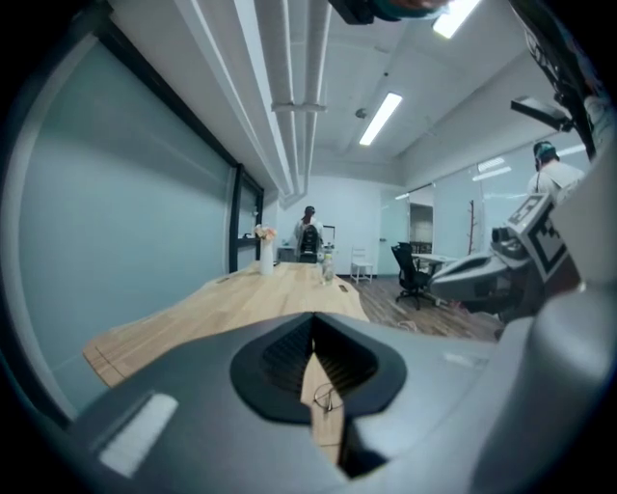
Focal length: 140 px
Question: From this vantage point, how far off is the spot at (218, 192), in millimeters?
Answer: 1244 mm

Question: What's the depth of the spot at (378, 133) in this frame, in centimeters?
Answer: 286.5 cm

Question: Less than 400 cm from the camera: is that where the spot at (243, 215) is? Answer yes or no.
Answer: yes

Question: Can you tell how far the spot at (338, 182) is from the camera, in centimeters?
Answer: 374.9 cm

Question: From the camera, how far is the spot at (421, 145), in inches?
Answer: 112.2 in

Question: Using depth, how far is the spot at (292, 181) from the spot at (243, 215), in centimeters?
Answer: 135.3 cm

